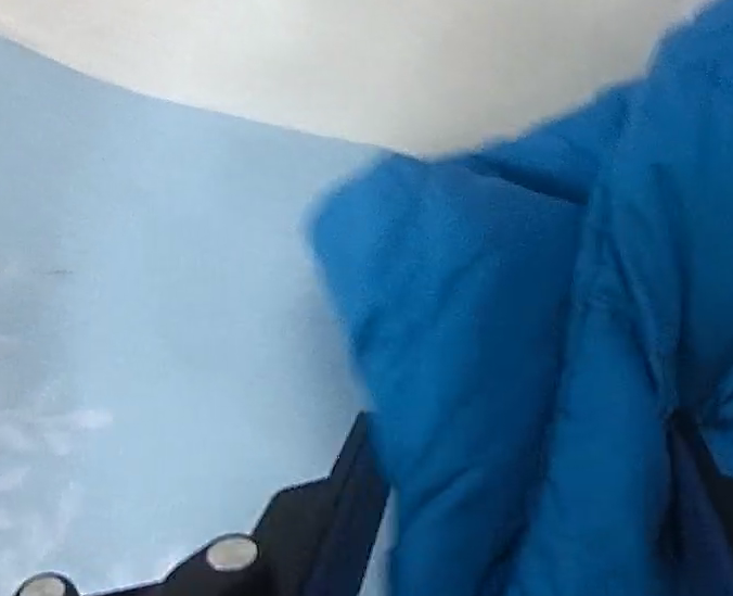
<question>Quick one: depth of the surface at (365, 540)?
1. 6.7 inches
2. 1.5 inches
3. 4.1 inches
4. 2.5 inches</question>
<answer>3</answer>
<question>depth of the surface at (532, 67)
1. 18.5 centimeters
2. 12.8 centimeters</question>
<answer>1</answer>
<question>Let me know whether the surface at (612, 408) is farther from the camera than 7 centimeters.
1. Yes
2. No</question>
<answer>1</answer>
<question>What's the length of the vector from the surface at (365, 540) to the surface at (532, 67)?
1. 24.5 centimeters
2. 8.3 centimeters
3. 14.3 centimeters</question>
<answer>3</answer>
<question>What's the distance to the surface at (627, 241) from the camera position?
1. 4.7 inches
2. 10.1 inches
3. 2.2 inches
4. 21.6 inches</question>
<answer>1</answer>
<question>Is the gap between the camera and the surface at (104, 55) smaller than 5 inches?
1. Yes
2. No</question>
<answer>2</answer>
